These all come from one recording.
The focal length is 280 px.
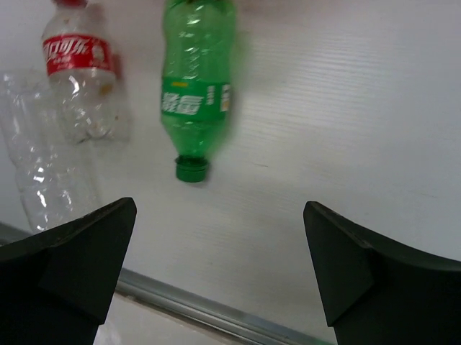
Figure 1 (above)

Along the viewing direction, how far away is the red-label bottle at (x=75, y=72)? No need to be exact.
approx. 26 centimeters
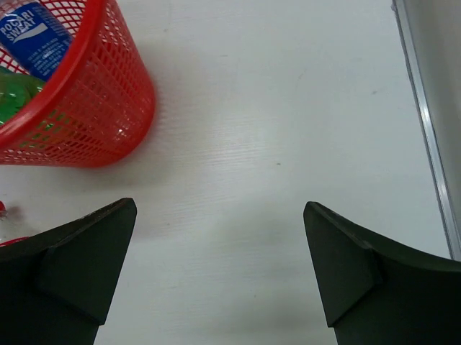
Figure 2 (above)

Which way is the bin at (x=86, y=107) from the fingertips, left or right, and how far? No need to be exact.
left: 11 centimeters
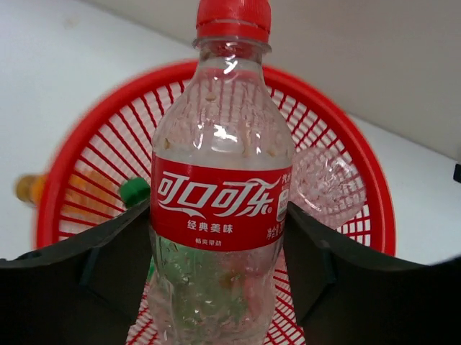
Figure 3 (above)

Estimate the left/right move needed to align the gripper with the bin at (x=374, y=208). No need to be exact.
right: 11 centimeters
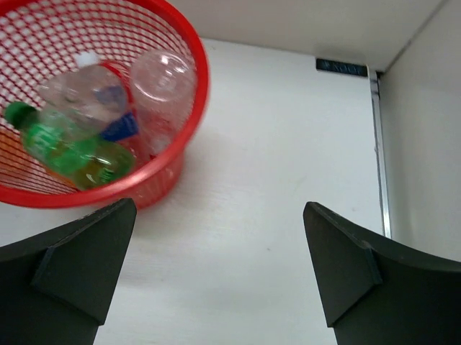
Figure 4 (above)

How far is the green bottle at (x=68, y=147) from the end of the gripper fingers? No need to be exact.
approx. 20 centimeters
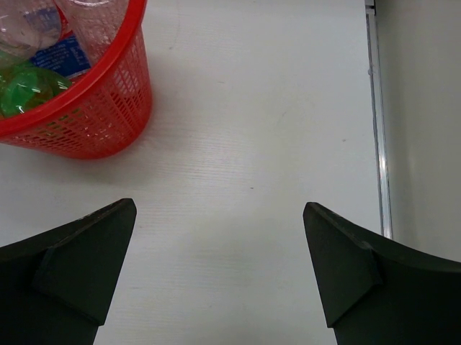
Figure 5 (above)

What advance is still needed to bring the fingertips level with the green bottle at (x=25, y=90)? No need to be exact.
approx. 12 centimeters
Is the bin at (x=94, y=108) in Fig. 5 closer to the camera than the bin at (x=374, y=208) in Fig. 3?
no
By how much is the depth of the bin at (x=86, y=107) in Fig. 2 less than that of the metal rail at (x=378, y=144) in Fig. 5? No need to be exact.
22 centimeters
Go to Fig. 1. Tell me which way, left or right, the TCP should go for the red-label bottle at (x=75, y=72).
left
